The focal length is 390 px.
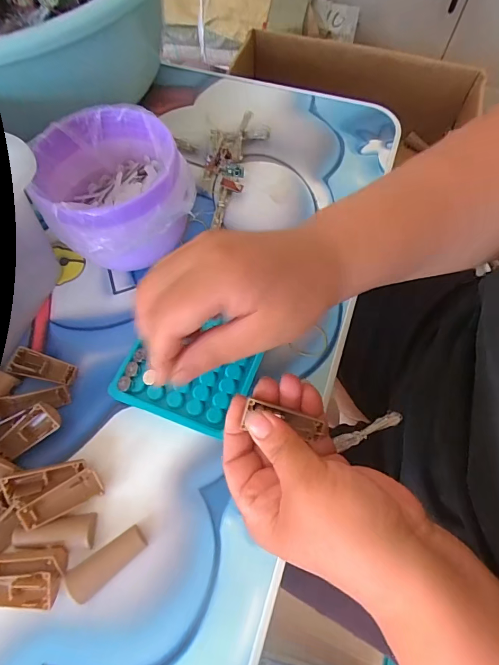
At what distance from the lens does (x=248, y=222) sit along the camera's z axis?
0.361 meters

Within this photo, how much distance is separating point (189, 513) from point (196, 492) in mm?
14

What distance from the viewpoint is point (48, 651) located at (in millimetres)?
228

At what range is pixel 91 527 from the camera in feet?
0.830

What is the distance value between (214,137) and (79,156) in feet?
0.471

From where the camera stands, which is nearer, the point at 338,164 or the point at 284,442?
the point at 284,442

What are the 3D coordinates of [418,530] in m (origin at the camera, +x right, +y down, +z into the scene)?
(0.080, 0.094, 0.183)

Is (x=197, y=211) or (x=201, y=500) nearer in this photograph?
(x=201, y=500)

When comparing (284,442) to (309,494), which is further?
(284,442)

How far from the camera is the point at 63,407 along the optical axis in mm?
288

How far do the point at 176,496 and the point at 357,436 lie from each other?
0.133m

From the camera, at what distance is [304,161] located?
390 millimetres

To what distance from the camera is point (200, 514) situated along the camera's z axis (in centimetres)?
25.8

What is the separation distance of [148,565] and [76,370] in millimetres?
148

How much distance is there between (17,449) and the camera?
268 millimetres

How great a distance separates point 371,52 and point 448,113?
0.173m

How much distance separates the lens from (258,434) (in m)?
0.222

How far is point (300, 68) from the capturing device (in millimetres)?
669

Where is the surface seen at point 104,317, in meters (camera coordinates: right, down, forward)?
(-0.120, -0.012, 0.320)

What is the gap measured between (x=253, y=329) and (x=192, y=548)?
0.154 metres

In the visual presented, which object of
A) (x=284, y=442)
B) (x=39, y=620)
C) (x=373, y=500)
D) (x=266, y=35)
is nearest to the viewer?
(x=373, y=500)

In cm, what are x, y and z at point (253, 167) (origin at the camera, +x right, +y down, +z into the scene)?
(0.4, -16.7, 38.9)

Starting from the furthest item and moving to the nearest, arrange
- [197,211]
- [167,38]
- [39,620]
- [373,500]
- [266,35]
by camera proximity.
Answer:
[167,38] > [266,35] > [197,211] > [39,620] > [373,500]
